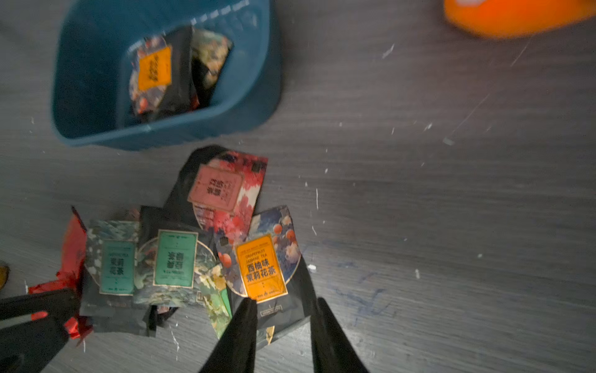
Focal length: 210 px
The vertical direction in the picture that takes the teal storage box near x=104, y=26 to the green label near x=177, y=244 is down.
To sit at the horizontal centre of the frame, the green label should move right.
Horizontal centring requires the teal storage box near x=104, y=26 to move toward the right.
